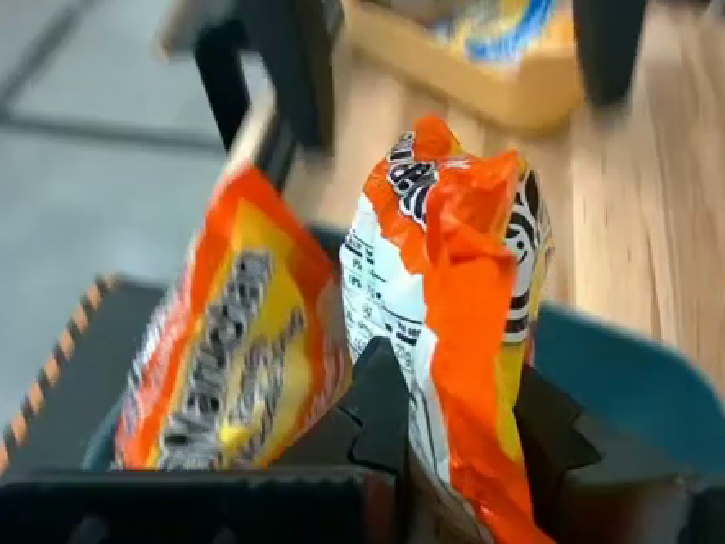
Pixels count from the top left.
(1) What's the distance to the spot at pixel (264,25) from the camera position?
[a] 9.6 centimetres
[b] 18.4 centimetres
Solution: a
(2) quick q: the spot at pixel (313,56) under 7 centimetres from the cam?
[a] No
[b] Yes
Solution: a
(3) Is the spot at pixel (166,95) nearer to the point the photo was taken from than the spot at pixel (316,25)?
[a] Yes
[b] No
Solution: b
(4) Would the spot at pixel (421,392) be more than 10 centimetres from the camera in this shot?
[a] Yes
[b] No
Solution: b
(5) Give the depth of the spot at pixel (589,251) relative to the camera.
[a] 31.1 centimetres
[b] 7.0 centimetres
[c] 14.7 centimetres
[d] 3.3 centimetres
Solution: a
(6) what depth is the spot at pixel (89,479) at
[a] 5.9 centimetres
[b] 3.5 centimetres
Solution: b
